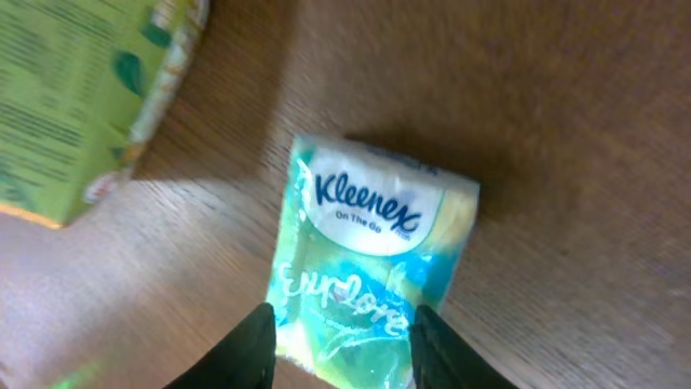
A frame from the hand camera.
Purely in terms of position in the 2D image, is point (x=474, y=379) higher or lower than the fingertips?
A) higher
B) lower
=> B
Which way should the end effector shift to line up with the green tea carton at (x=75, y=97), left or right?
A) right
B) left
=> B
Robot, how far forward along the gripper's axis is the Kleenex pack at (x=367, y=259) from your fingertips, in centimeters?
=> 0.6 cm
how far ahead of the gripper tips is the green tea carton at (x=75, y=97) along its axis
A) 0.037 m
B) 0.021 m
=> A
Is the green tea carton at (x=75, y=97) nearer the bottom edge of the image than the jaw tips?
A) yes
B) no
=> B
